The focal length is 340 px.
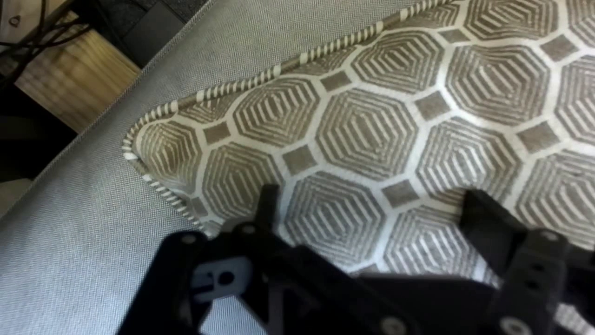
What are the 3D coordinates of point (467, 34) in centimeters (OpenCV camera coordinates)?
(8.5, -6.8, 17.2)

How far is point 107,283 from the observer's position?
249 mm

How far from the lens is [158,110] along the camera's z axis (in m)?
0.192

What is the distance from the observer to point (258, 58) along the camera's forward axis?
10.25 inches

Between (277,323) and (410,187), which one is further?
(410,187)

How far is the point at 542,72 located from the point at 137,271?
0.911ft

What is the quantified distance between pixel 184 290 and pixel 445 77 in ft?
0.485

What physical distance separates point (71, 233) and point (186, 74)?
142 mm

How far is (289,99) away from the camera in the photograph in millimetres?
178

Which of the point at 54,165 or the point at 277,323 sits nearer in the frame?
the point at 277,323

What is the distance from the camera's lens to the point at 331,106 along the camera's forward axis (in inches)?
6.74

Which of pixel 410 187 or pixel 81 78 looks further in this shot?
pixel 81 78

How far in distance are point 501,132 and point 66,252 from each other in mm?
285

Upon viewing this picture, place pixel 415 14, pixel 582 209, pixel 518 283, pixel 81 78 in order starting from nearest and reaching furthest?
1. pixel 518 283
2. pixel 582 209
3. pixel 415 14
4. pixel 81 78

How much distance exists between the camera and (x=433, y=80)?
16.6 centimetres

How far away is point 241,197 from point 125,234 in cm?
13.2

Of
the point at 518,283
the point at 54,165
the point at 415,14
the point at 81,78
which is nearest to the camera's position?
the point at 518,283

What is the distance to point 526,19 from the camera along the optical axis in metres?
0.169

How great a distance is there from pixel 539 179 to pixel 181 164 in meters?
0.170

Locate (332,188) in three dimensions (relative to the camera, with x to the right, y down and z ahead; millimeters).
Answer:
(15, 10, 163)

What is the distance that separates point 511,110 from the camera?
0.156 m

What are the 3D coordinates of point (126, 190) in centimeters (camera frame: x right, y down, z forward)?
(-12.7, 1.6, 24.9)

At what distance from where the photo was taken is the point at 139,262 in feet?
0.825
